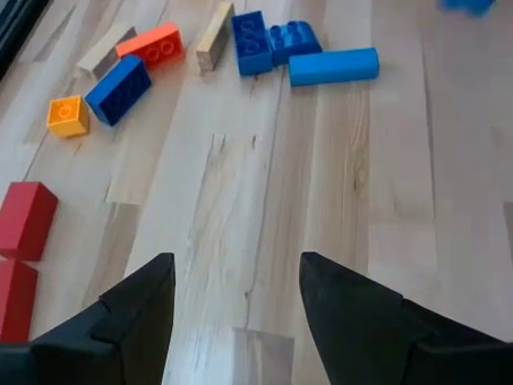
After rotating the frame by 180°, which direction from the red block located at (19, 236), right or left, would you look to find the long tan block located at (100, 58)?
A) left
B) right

A)

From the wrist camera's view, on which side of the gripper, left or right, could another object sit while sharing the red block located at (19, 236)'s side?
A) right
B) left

B)

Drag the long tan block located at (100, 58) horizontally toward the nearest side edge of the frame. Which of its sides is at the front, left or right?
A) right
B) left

B)

